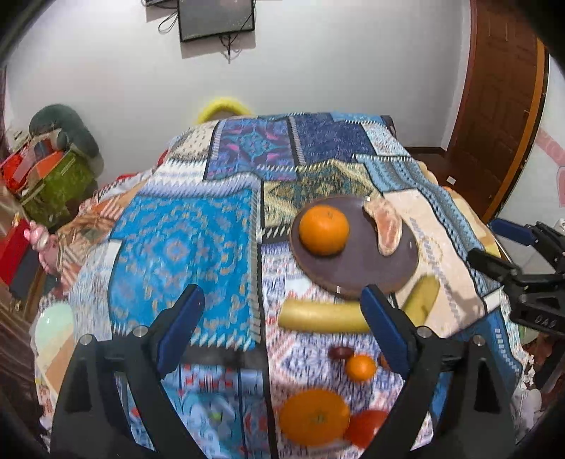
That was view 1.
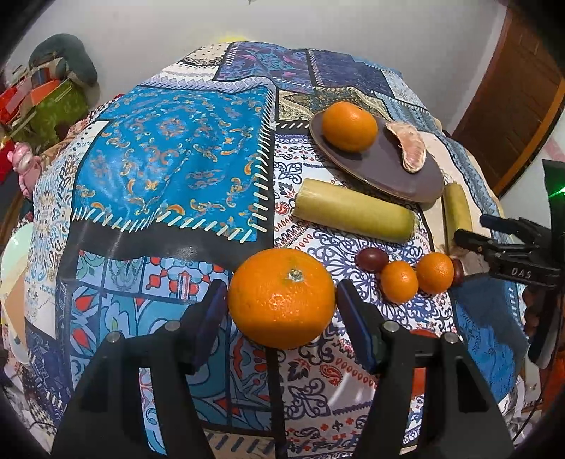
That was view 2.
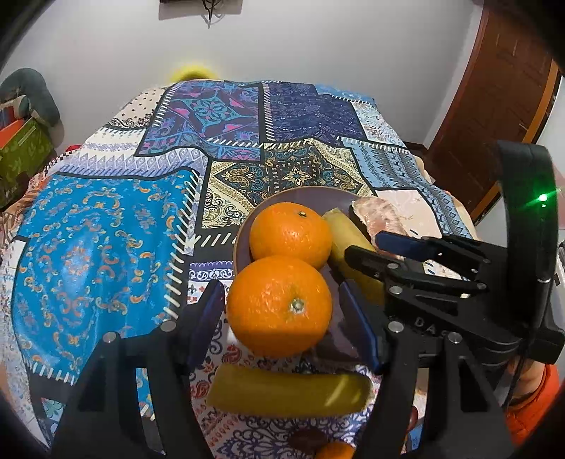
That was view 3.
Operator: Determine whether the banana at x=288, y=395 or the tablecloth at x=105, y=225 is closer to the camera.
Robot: banana
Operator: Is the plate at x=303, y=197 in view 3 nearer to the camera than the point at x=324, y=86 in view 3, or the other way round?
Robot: plate at x=303, y=197 in view 3
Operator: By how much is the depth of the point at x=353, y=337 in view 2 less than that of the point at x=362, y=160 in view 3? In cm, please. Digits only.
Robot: 26.7
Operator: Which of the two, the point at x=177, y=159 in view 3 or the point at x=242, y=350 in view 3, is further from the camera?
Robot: point at x=177, y=159 in view 3
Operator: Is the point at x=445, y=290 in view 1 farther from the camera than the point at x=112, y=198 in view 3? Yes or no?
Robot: yes
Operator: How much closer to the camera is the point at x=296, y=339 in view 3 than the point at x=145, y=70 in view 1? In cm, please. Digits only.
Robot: 67.7
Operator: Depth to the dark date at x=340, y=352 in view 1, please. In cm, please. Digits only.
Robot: 19.4
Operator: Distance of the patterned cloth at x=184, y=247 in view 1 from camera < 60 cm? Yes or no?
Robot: yes
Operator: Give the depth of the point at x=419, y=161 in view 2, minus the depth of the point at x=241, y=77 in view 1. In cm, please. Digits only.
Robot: -76.8
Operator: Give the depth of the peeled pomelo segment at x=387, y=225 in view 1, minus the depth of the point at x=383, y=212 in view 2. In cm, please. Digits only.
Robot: 13.3
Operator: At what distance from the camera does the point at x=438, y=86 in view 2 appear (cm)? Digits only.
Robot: 117.9
